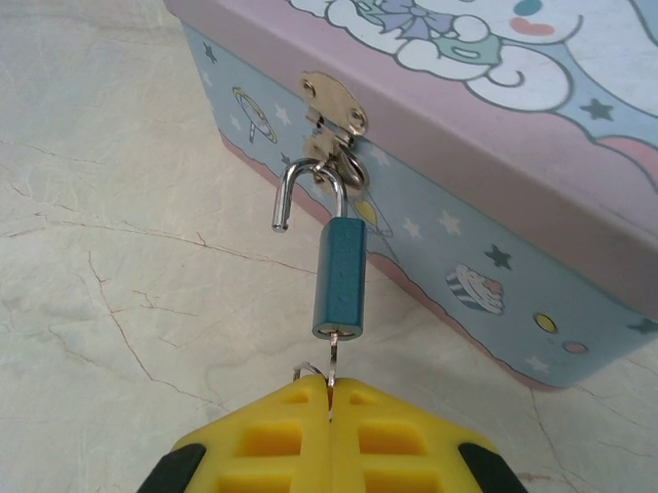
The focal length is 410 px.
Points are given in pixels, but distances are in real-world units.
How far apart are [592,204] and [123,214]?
6.32 inches

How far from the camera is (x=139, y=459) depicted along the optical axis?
0.115 m

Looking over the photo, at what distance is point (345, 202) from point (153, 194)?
0.099m

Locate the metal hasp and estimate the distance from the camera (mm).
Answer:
(333,103), 96 mm

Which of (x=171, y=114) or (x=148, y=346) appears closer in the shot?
(x=148, y=346)

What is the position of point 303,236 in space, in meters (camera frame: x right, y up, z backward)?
(-0.008, 0.004, -0.154)

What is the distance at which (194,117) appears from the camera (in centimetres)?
19.5

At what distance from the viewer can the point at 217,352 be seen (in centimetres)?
13.1

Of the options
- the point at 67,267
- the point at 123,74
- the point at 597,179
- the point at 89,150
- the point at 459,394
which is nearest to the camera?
the point at 597,179

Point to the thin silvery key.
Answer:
(332, 358)

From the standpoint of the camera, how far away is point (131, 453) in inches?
4.56

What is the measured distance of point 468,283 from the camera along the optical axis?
0.344 feet

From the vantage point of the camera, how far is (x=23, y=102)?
0.686 ft

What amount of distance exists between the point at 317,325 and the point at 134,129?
156mm

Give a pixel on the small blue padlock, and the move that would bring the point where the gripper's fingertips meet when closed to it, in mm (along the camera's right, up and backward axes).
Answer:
[339, 277], offset (2, 28, 4)

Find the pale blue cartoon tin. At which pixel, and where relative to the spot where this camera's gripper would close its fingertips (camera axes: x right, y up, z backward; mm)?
(494, 154), offset (28, 51, 22)

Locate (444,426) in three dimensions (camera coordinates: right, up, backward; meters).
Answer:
(0.021, -0.031, -0.069)

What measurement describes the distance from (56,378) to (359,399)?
0.106m

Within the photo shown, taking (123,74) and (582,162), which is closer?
(582,162)

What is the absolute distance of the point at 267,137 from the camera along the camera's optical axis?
0.140 m

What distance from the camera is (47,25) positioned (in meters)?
0.251
